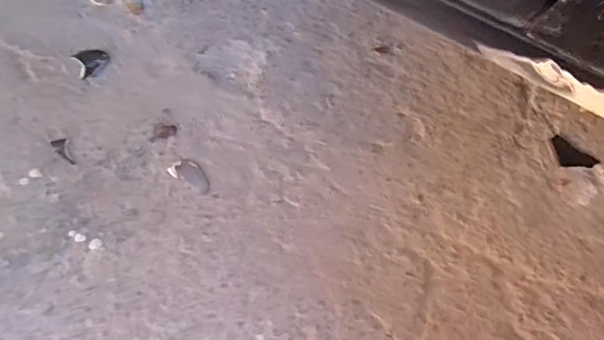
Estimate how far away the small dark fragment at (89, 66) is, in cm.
60.5
